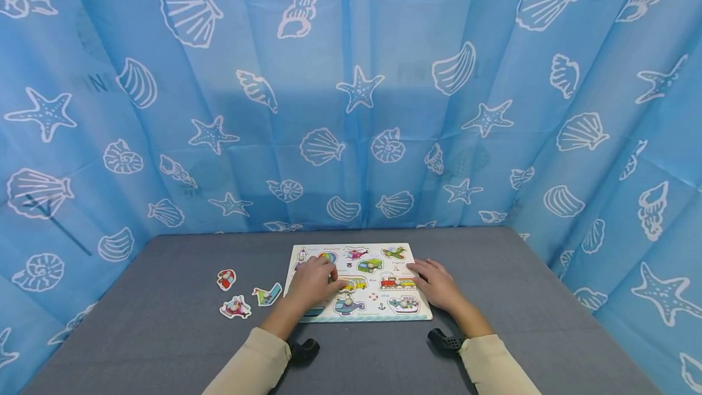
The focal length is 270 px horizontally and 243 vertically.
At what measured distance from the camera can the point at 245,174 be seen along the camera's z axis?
63.2 cm

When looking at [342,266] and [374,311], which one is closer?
[374,311]

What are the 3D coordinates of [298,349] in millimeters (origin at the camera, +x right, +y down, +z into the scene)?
(-89, 284, 449)

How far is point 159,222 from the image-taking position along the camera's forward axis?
2.364 ft

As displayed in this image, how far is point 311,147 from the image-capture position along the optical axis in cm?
58.3

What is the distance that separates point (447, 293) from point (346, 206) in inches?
12.40

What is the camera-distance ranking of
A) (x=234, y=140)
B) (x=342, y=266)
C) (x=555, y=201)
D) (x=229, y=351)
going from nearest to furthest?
(x=229, y=351) < (x=234, y=140) < (x=342, y=266) < (x=555, y=201)

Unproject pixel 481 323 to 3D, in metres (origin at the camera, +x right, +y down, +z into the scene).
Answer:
(0.220, 0.235, 0.458)

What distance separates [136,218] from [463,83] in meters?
0.83

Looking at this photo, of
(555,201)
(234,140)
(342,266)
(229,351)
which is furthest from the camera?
(555,201)

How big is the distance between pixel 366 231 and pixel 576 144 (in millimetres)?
548

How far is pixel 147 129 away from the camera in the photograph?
569mm

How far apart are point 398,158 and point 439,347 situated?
41.1 centimetres

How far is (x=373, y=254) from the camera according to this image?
67.2cm

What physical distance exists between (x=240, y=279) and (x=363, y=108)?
0.49 m

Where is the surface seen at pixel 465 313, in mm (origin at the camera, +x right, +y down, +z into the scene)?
(199, 223, 471)

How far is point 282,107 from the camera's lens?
53.2 centimetres

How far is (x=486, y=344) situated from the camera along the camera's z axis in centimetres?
42.4

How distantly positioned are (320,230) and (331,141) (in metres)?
0.30

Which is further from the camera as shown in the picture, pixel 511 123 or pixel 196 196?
pixel 196 196

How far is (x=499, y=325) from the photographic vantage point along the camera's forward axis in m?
0.51

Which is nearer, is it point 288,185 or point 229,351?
point 229,351

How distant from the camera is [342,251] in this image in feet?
2.23
